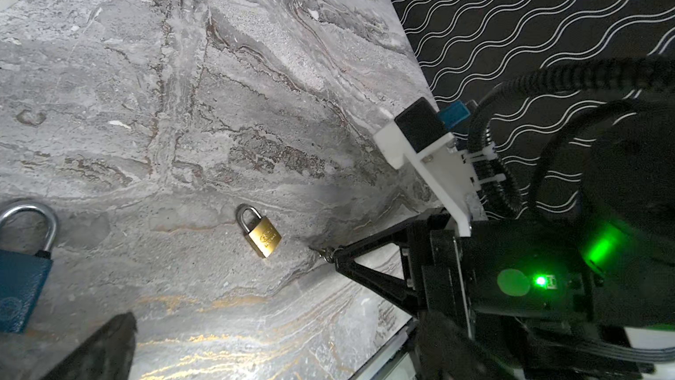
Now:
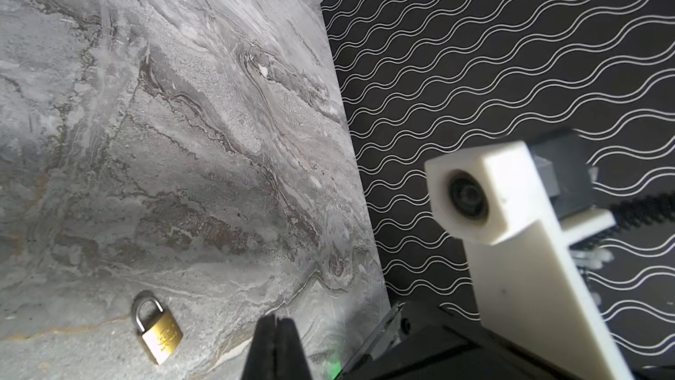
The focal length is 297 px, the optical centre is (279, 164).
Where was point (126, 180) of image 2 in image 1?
[213, 119]
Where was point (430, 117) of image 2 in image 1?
[512, 18]
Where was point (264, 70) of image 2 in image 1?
[314, 14]
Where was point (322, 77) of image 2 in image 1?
[377, 11]
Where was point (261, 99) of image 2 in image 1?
[316, 41]
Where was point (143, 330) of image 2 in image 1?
[248, 231]
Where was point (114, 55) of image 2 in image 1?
[185, 22]
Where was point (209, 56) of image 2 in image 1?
[260, 10]
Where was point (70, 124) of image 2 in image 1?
[165, 79]
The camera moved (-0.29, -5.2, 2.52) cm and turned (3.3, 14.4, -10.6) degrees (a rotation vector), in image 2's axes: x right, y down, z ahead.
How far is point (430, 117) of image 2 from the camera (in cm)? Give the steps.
Match in image 1: (512, 18)
Lens distortion: small, but non-square pixels can throw off triangulation
Depth by eye ≈ 60.5 cm
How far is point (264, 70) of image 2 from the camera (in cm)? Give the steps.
Match in image 1: (314, 14)
Lens distortion: small, but non-square pixels can throw off triangulation
Depth by eye ≈ 43.2 cm
